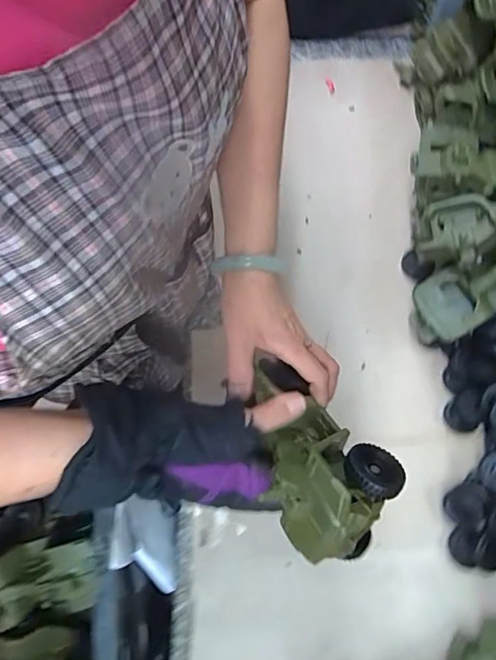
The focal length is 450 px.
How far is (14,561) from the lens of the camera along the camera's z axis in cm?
54.3

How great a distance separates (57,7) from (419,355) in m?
0.519

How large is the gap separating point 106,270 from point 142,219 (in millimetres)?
35

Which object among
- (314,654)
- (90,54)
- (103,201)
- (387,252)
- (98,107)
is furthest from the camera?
(387,252)

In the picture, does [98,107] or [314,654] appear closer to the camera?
[98,107]

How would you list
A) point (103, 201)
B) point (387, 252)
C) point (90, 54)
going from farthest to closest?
1. point (387, 252)
2. point (103, 201)
3. point (90, 54)

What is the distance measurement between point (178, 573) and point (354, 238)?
47.8cm

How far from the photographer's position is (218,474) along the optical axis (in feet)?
1.089

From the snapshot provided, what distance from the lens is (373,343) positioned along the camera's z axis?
22.87 inches

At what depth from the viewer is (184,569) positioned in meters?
0.538

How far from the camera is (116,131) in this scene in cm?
21.4

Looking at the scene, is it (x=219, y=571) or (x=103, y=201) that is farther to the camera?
(x=219, y=571)

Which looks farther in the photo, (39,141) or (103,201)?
(103,201)

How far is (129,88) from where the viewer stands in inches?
7.57

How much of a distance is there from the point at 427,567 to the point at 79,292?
499 mm

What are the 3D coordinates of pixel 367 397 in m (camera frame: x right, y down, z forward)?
(0.154, 0.085, 0.562)

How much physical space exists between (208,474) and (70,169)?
219 millimetres

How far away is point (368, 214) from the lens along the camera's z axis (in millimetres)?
629

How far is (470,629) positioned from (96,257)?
0.572 metres

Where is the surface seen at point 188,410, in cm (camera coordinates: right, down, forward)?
(-4.1, 5.7, 33.3)

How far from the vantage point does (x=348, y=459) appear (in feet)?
1.057

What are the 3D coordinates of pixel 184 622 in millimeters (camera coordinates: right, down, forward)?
(-66, 322, 518)

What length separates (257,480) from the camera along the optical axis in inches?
13.70
